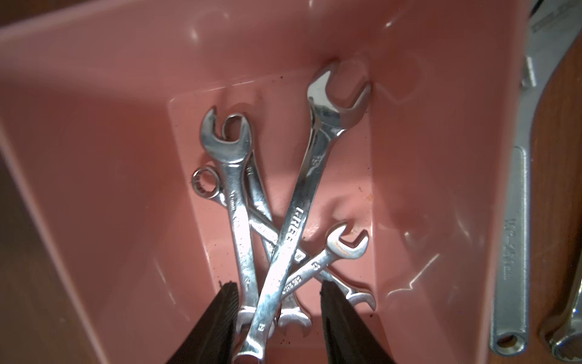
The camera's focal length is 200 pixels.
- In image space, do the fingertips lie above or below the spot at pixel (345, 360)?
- In the photo, the fingertips are above the spot at pixel (345, 360).
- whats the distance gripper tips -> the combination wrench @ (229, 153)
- That's about 8.2 cm.
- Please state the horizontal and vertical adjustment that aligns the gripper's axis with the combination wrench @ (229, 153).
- Move 3.5 cm to the left and 4.4 cm up.
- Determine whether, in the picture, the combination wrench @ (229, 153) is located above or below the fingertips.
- The combination wrench @ (229, 153) appears above the fingertips in the picture.
